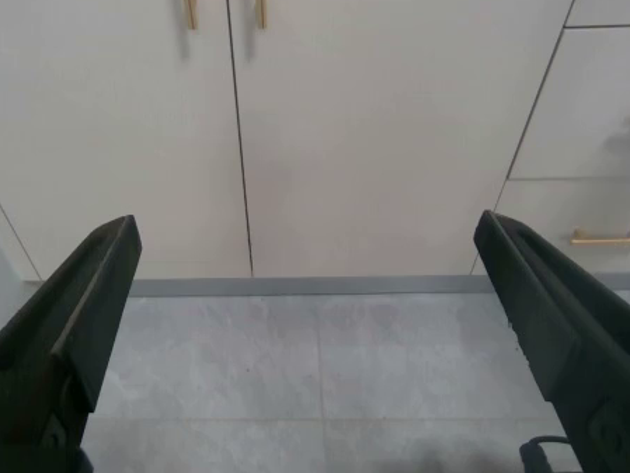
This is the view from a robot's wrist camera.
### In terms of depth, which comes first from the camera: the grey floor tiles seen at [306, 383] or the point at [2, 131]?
the point at [2, 131]

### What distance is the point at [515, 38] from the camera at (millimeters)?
619 mm

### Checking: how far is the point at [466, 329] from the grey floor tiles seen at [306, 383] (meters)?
0.354 m

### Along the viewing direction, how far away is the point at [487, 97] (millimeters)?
672 mm

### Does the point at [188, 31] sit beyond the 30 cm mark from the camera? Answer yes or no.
yes

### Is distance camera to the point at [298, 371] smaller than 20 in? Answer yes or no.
no

